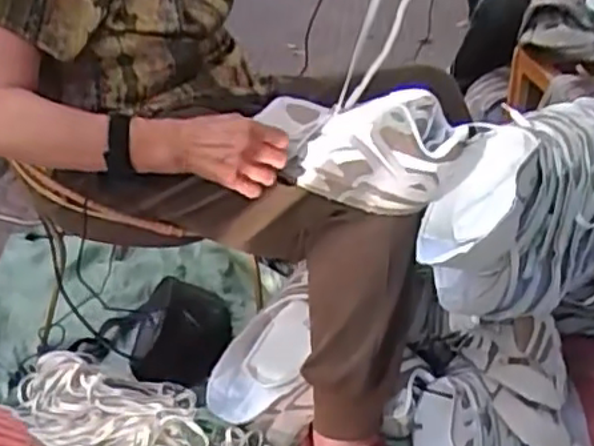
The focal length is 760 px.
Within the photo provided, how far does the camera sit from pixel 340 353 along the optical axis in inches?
35.42

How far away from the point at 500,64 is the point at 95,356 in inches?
41.32

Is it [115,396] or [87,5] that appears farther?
[115,396]

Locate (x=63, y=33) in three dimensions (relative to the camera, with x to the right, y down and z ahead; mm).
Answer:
(-246, -199, 825)

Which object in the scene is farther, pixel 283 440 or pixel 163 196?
pixel 283 440

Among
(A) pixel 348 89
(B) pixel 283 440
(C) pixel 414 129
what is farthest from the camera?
(B) pixel 283 440

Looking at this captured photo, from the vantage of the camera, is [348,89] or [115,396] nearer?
[348,89]

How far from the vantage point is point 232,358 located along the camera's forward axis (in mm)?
1047

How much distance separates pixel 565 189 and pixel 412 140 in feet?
0.575

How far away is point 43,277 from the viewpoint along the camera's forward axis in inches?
52.87

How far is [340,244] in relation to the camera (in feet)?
2.923

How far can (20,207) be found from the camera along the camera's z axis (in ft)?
5.337

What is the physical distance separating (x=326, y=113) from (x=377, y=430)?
1.323 ft

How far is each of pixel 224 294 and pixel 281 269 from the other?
111 mm

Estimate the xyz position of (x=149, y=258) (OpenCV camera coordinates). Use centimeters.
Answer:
(-27.1, 6.7, 141.3)

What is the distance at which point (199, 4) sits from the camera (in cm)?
96.3

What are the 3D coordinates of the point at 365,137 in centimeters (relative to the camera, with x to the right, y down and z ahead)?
(7.6, -9.4, 83.8)

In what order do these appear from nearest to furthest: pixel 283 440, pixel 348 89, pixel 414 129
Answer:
pixel 414 129, pixel 348 89, pixel 283 440

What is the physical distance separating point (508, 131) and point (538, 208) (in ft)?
0.344

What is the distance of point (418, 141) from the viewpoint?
810mm

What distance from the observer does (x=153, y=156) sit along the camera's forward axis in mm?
809

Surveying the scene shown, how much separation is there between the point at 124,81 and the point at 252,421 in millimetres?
463

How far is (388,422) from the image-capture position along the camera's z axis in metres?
0.988
